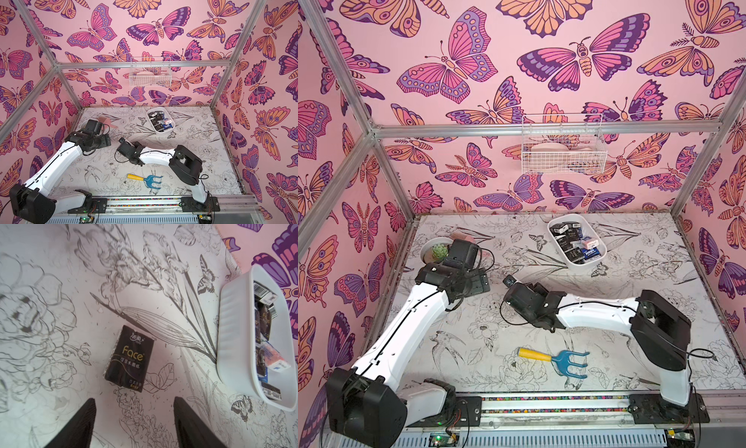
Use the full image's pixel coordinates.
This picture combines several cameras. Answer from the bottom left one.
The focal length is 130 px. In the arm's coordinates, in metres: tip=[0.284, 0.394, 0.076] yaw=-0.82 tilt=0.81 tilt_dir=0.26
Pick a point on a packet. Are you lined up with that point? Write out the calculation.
Packet: at (128, 359)
Spot straight below the gripper: (111, 389)
Error right in the image ≈ 0.011 m
Error up in the image ≈ 0.034 m
Image right, in the arm's axes = (cos(yaw), sin(yaw)) = (cos(-0.82), sin(-0.82)) = (0.682, -0.731)
Image up, in the arm's axes = (-sin(yaw), cos(yaw)) = (0.731, 0.682)
Move = error right × image right + error up × image up = 0.011 × (0.682, -0.731) + 0.034 × (0.731, 0.682) = (0.032, 0.015) m
Goal = tip + move = (0.284, 0.394) + (0.032, 0.015) = (0.316, 0.409) m
Length of the move = √(0.032² + 0.015²) = 0.035 m
Lined up (within 0.02 m)? 0.035 ≥ 0.02, so no
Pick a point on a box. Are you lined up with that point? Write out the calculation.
Box: at (234, 340)
Spot straight below the gripper: (111, 389)
Error right in the image ≈ 0.206 m
Error up in the image ≈ 0.068 m
Image right, in the arm's axes = (cos(yaw), sin(yaw)) = (cos(-0.82), sin(-0.82)) = (0.682, -0.731)
Image up, in the arm's axes = (-sin(yaw), cos(yaw)) = (0.731, 0.682)
Move = error right × image right + error up × image up = 0.206 × (0.682, -0.731) + 0.068 × (0.731, 0.682) = (0.190, -0.104) m
Goal = tip + move = (0.284, 0.394) + (0.190, -0.104) = (0.474, 0.290) m
Length of the move = √(0.190² + (-0.104)²) = 0.217 m
Lined up (within 0.02 m)? 0.217 ≥ 0.02, so no
